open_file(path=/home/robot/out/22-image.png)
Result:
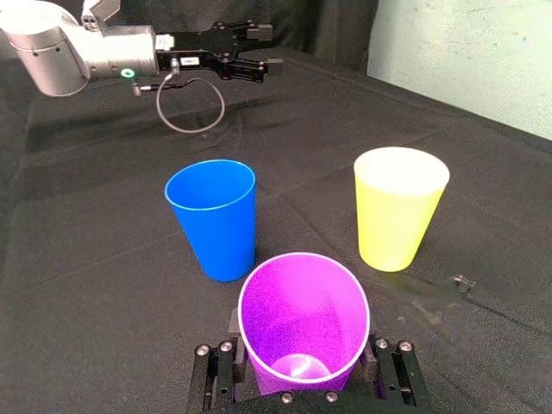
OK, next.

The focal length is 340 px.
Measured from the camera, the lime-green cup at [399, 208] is 8.6 in away.
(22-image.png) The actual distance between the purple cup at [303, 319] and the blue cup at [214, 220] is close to 3.3 in.
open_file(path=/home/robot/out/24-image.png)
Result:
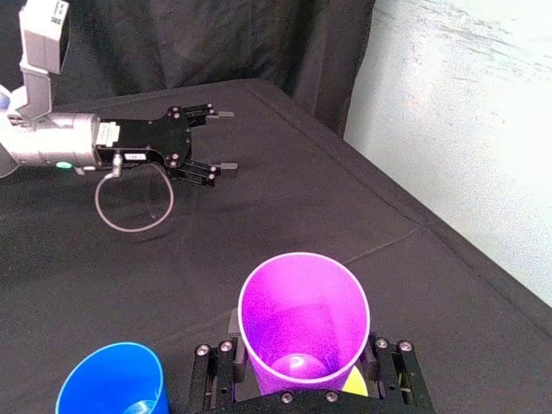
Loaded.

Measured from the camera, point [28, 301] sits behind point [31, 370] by 2.0 in.
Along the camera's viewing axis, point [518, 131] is 23.7 in out.
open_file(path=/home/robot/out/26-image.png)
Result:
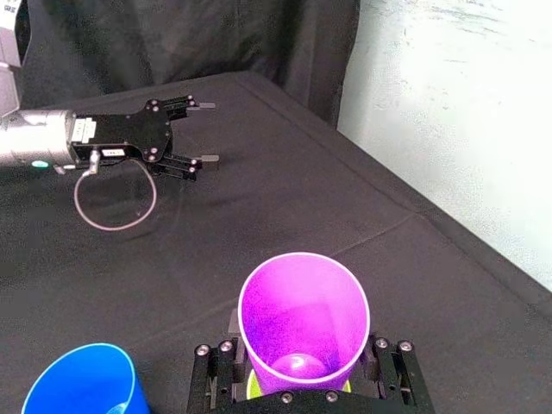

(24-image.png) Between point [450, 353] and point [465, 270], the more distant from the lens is point [465, 270].
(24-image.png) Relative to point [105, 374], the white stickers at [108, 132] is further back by 4.6 in.
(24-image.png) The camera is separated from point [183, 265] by 15.6 in.
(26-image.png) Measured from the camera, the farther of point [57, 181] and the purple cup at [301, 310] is point [57, 181].
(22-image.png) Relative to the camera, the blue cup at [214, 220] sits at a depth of 8.6 in.
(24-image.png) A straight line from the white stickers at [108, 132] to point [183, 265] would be 6.6 in long.
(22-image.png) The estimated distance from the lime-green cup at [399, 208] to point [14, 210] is 15.7 in.
